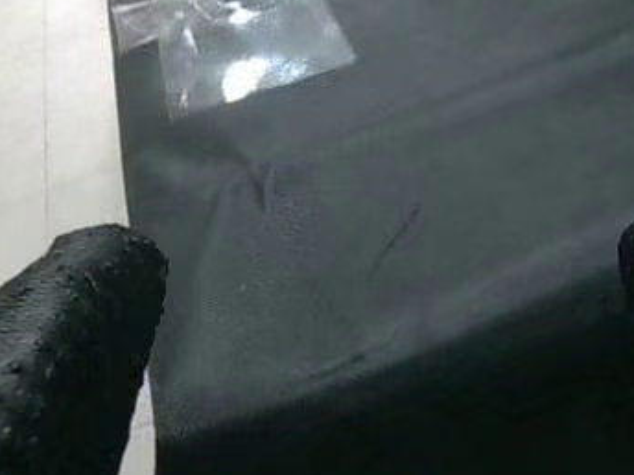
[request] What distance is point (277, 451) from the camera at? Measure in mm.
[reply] 178 millimeters
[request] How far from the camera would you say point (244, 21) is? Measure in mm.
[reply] 279 millimeters
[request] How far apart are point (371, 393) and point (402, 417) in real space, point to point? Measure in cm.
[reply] 0.9 centimeters
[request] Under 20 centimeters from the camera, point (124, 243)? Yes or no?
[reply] yes
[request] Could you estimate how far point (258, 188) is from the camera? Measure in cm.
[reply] 22.0 centimeters
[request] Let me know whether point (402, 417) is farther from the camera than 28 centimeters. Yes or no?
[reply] no
